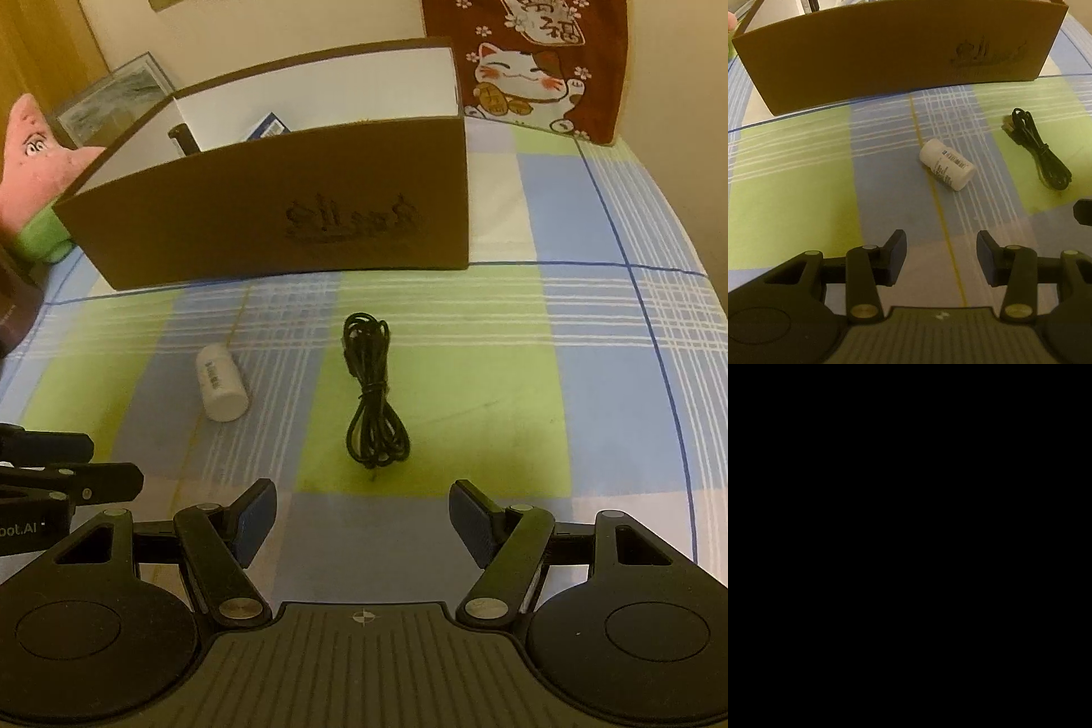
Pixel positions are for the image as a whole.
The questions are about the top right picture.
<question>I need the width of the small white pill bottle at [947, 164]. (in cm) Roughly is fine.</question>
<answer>3</answer>
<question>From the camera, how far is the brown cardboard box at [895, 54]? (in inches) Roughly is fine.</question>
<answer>10</answer>
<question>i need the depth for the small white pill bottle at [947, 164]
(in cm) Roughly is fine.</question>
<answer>22</answer>
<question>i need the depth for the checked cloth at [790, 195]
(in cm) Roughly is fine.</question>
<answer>23</answer>
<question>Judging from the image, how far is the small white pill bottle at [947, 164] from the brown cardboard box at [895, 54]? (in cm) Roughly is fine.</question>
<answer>12</answer>
